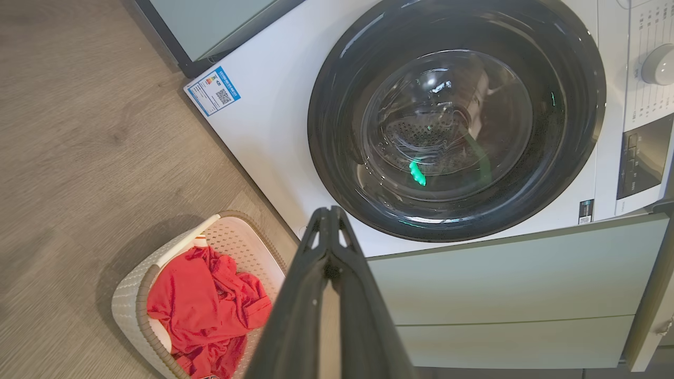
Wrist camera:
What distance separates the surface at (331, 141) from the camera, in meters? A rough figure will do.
0.50 m.

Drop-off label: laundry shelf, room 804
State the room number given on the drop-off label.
Room 804

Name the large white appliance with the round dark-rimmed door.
It is a front-loading washing machine.

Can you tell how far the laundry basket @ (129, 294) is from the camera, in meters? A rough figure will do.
0.32 m.

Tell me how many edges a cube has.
12 edges

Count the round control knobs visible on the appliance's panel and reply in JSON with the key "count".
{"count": 1}

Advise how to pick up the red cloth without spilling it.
Pinch a thick fold and lift slowly.

